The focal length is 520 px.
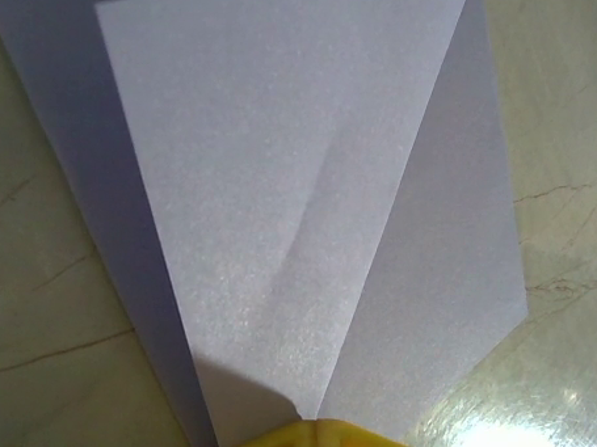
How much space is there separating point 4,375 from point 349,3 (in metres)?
0.077

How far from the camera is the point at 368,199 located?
9.7 centimetres

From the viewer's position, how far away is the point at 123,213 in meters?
0.070

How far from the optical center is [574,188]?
14.7cm

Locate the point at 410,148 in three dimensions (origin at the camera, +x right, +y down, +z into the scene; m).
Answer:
(0.022, -0.015, 0.103)

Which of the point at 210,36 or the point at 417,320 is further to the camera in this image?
the point at 417,320

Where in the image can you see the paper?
[281, 201]

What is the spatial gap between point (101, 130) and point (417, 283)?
2.73 inches

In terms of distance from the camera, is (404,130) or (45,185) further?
(404,130)

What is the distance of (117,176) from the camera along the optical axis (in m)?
0.069

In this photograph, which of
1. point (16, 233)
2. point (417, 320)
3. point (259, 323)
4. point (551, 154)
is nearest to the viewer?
point (16, 233)

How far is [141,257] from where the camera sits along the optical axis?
7.2cm

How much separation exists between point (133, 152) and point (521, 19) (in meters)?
0.100

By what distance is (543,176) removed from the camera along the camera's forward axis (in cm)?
13.6

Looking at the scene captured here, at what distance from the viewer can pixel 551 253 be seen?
0.468 ft

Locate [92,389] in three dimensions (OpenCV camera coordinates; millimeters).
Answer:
(-28, 23, 69)

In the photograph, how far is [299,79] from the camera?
8.4 centimetres

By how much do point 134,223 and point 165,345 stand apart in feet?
0.060
